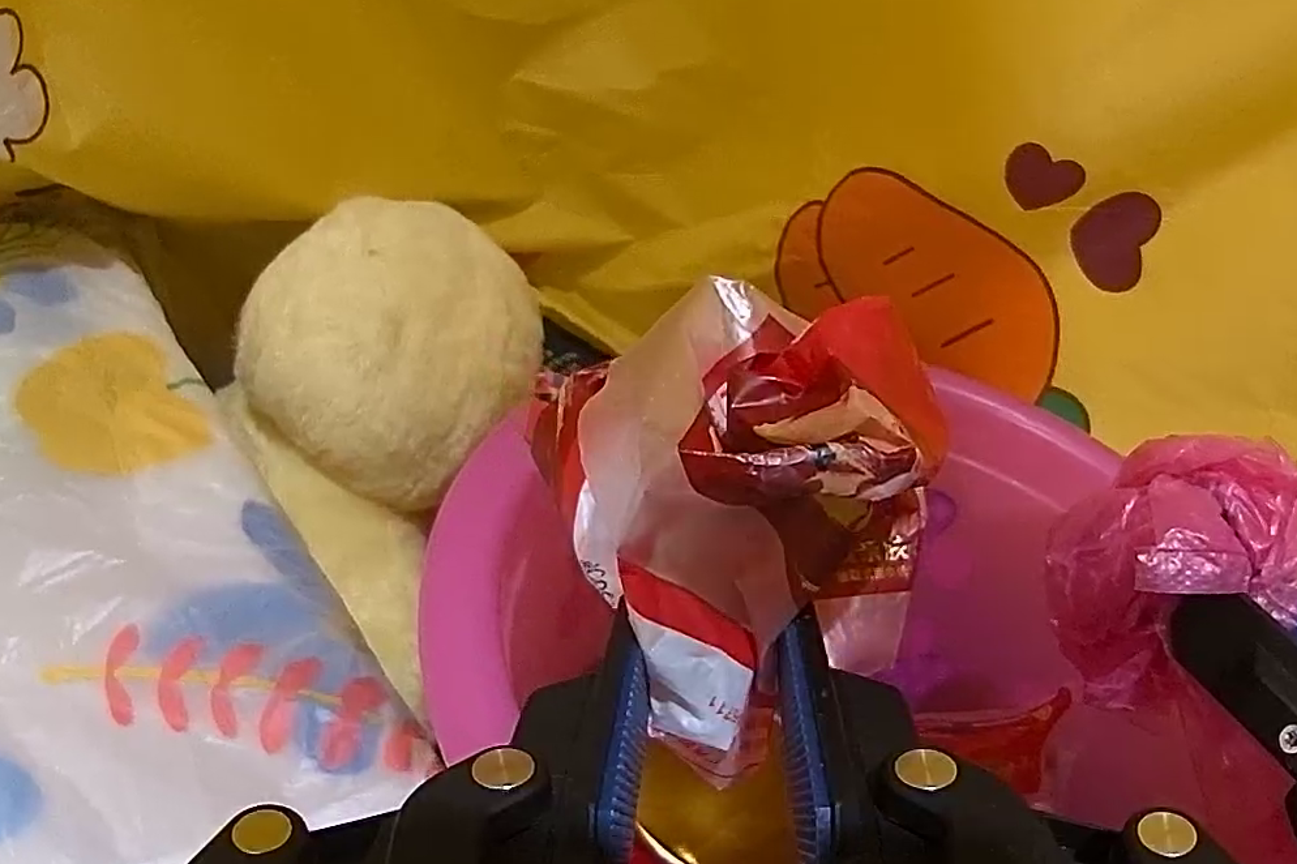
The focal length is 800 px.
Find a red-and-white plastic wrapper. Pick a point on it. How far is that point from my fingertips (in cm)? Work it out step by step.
Where the fingertips would meet: at (714, 633), depth ≈ 13.1 cm
Red-and-white plastic wrapper: at (737, 474), depth ≈ 9.8 cm
Forward = object depth − fingertip depth = 9.8 − 13.1 = -3.3 cm
Right of the fingertips ≈ 0.3 cm
Down from the fingertips ≈ -2.9 cm
Straight-line distance = √(forward² + right² + down²) = √((-3.3)² + 0.3² + (-2.9)²) = 4.4 cm
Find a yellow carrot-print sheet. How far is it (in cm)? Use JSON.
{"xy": [1245, 9], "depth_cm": 24.5}
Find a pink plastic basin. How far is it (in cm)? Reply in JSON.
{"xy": [519, 586], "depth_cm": 16.9}
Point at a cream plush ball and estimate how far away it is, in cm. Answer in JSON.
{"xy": [389, 339], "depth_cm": 29.3}
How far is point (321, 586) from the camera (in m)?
0.22
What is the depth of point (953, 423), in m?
0.29
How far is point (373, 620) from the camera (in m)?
0.30
